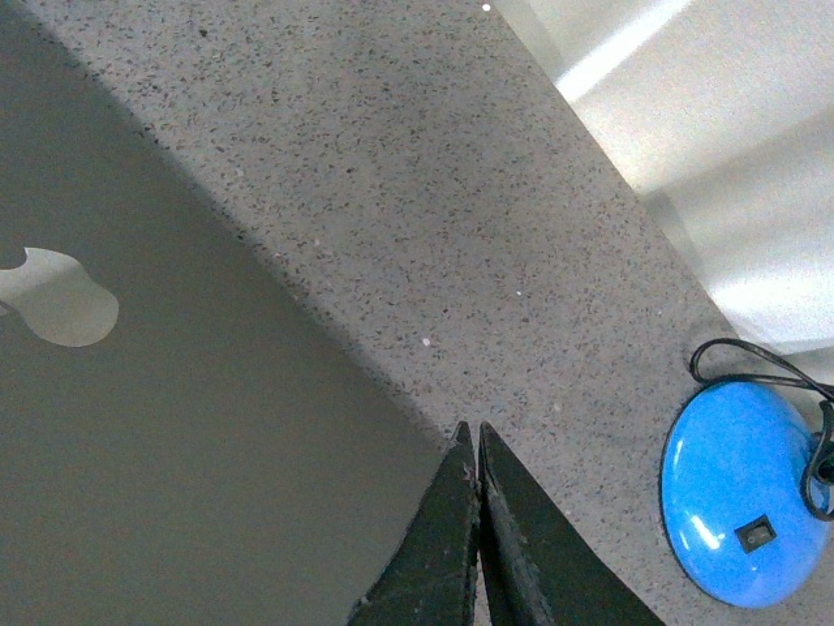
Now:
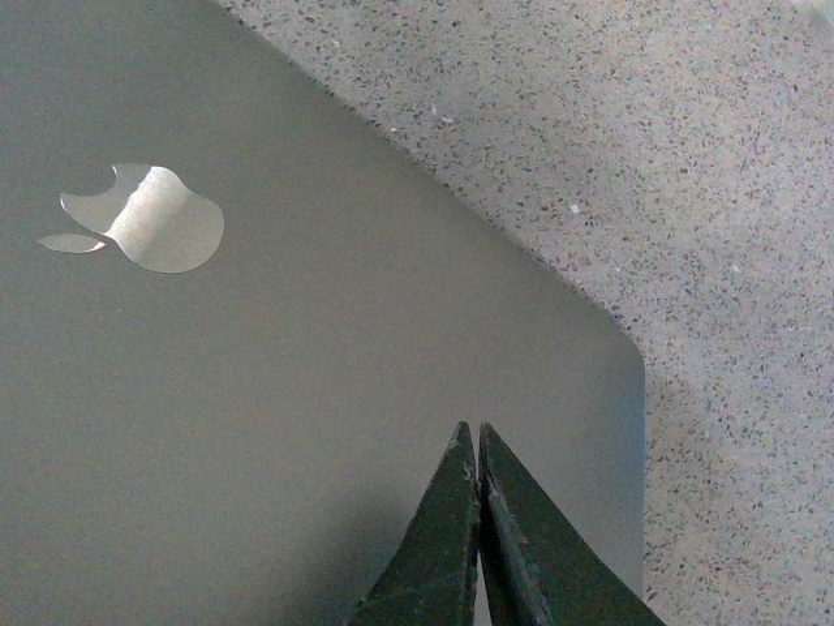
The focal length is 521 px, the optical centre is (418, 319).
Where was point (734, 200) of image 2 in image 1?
[564, 349]
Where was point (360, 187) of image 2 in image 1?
[234, 303]
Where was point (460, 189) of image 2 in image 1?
[327, 313]
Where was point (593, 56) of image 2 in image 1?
[464, 214]
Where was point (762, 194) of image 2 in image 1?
[589, 348]
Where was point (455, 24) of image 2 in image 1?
[349, 170]
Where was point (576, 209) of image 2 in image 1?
[427, 342]
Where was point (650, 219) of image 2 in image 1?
[490, 358]
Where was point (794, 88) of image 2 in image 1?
[627, 262]
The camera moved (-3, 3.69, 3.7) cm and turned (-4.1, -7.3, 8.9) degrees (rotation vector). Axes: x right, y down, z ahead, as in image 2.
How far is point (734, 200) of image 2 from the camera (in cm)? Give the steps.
In image 1: (564, 349)
Lens distortion: small
Corrected for the turn = (564, 349) rotated by (4.1, 7.3, -8.9) degrees = (639, 283)
Parallax in x = 639 − 734 = -95 px
Pixels from centre = 639 − 418 = 221 px
Depth = (focal length × move right − pixels from centre × move ahead) ÷ parallax = (521 × (-3) − 221 × 3.7) ÷ (-95) = (-1563 − 817.7) ÷ (-95) = -2380.7 ÷ (-95) = 25.1 cm
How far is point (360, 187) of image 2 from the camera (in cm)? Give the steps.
In image 1: (234, 303)
Lens distortion: small
Corrected for the turn = (234, 303) rotated by (4.1, 7.3, -8.9) degrees = (302, 290)
Parallax in y = 290 − 187 = 103 px
Pixels from centre = 290 − 319 = -29 px
Depth = (focal length × move down − pixels from centre × move ahead) ÷ parallax = (521 × 3.69 − (-29) × 3.7) ÷ 103 = (1922.49 − (-107.3)) ÷ 103 = 2029.79 ÷ 103 = 19.7 cm
